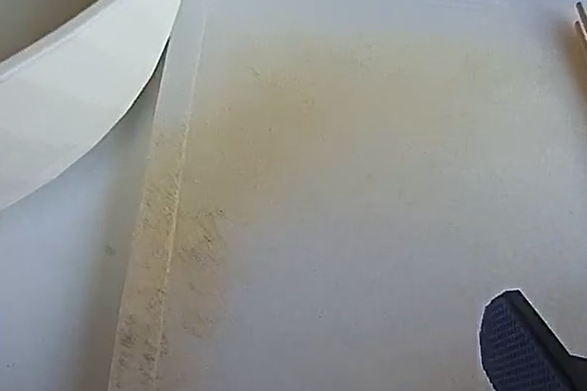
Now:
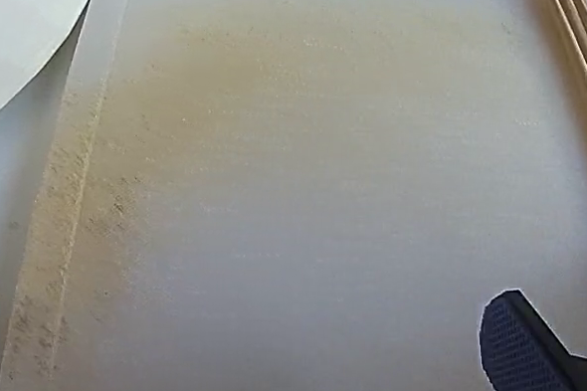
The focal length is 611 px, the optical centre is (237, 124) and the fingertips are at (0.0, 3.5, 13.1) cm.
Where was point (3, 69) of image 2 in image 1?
[99, 114]
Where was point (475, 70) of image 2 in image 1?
[512, 109]
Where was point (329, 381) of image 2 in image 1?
[384, 384]
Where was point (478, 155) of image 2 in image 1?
[513, 186]
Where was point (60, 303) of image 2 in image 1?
[160, 322]
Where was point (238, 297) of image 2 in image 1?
[310, 315]
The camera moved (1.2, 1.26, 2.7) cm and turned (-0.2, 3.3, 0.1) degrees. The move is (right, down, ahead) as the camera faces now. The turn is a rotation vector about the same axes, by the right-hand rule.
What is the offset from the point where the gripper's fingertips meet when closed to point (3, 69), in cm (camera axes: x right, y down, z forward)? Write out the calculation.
Match in image 1: (99, 114)
Lens distortion: too large to triangulate
Depth by eye ≈ 17.3 cm
Right of the camera ≈ -7.0 cm
Down from the camera ≈ -1.7 cm
Offset = (right, down, depth) − fingertips = (-7.0, -1.7, 17.3) − (0.0, 3.5, 13.1) = (-7.0, -5.2, 4.2) cm
Would closing now pinch that exact spot? no
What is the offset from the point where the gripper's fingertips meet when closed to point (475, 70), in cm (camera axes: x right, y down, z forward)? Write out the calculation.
Match in image 1: (512, 109)
Lens distortion: significant, but it mostly cancels in the depth
With the camera's turn undone = (512, 109) rotated by (0.2, -3.3, -0.1) degrees = (471, 107)
Parallax in y = 107 − 70 = 37 px
Pixels from centre = 107 − 124 = -17 px
Depth = (focal length × move down − pixels from centre × move ahead) / parallax = (611 × 1.26 − (-17) × 2.7) / 37 = (769.86 − (-45.9)) / 37 = 815.76 / 37 = 22.0 cm
Right of the camera ≈ 9.1 cm
Down from the camera ≈ -2.1 cm
Offset = (right, down, depth) − fingertips = (9.1, -2.1, 22.0) − (0.0, 3.5, 13.1) = (9.1, -5.6, 8.9) cm
Would closing now pinch that exact spot? no
